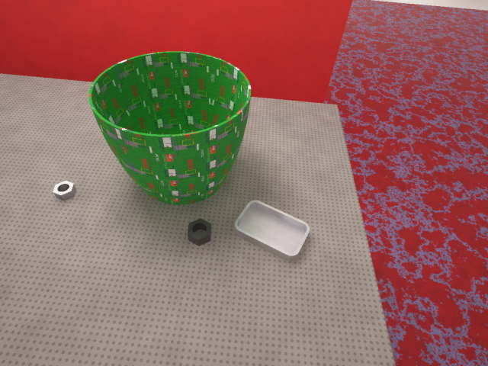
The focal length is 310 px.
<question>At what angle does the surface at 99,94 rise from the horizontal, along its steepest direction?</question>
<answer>~88°.</answer>
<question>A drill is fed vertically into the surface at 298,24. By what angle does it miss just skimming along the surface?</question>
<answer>~0°.</answer>
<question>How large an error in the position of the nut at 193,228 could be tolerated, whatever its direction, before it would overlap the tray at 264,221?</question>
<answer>~41 millimeters.</answer>
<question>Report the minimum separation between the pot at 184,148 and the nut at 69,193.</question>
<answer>~105 millimeters.</answer>
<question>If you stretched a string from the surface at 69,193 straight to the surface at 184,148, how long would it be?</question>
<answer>~284 millimeters.</answer>
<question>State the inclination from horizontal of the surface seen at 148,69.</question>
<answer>~87°.</answer>
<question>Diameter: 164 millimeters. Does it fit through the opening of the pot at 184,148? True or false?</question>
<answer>True.</answer>
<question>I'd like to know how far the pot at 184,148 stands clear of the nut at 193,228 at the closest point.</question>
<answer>~43 millimeters.</answer>
